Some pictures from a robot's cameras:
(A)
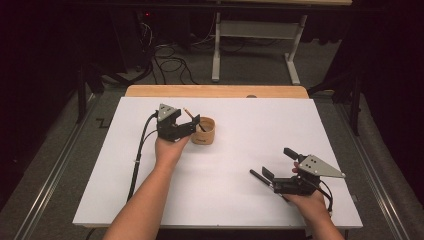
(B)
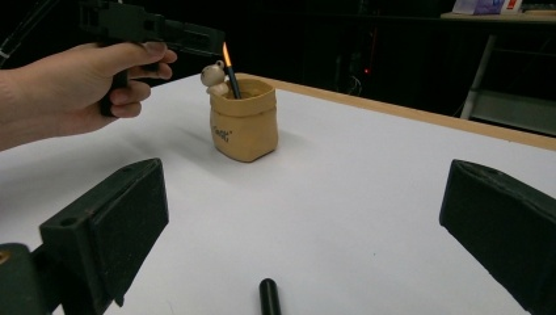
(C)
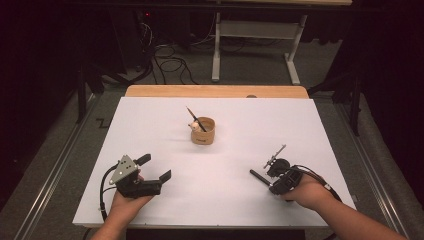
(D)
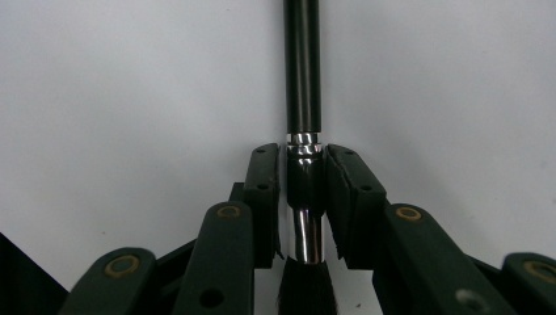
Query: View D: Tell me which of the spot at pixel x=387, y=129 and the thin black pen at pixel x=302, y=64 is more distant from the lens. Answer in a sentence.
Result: The spot at pixel x=387, y=129 is more distant.
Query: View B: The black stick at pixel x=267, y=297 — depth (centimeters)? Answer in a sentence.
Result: The depth is 17.5 cm.
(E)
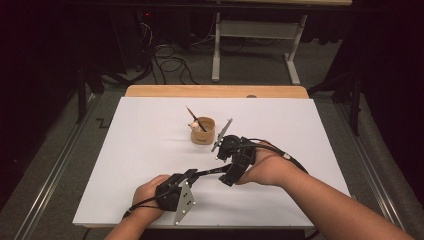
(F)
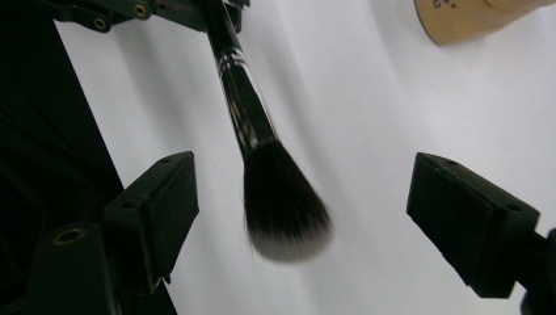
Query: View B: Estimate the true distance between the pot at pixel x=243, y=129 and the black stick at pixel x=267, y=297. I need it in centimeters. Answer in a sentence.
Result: My estimate is 17.8 cm.
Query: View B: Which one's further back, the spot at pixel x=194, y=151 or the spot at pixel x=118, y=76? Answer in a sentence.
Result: The spot at pixel x=194, y=151 is further away.
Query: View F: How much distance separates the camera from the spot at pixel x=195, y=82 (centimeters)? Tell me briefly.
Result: Roughly 21.5 cm.
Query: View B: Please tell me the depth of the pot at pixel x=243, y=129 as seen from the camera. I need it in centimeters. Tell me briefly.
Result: Estimated at 30.7 cm.
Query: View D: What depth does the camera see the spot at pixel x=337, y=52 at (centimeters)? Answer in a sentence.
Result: The spot at pixel x=337, y=52 sits about 10.3 cm away.
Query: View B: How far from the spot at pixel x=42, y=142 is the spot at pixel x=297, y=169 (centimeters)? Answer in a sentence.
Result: The distance is about 35.8 cm.
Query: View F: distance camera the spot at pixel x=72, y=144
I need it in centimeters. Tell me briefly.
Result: About 29.7 cm from the camera.
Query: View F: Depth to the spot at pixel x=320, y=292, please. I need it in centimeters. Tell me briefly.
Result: 22.3 cm, roughly.
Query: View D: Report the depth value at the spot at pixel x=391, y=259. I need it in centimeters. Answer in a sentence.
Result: The spot at pixel x=391, y=259 sits about 6.3 cm away.
